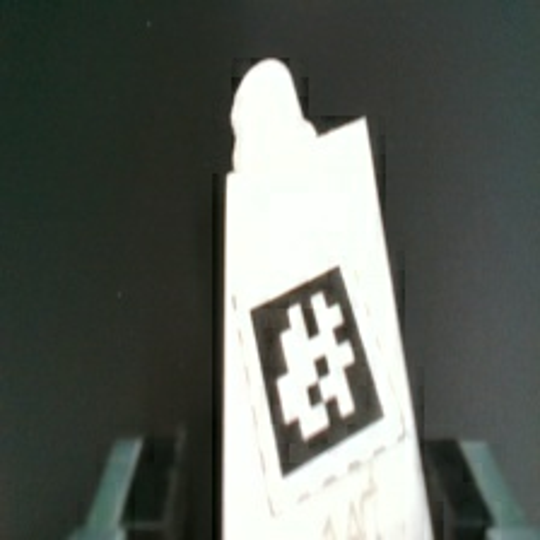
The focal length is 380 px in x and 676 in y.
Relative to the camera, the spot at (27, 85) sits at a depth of 14.5 centimeters.
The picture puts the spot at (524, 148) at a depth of 13.8 centimeters.
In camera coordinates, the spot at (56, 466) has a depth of 9.9 centimeters.
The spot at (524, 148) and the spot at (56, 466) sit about 16.1 centimeters from each other.
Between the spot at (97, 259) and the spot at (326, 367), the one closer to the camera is the spot at (326, 367).
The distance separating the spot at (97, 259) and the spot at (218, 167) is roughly 4.2 centimeters.
